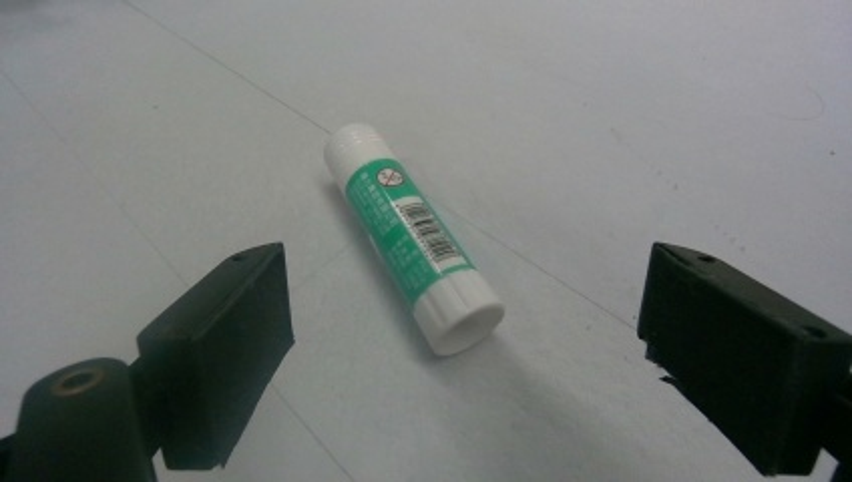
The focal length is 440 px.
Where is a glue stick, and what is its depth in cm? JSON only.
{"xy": [412, 235], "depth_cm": 14.1}
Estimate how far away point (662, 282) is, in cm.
8.7
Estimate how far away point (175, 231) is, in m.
0.181
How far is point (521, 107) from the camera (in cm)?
22.0
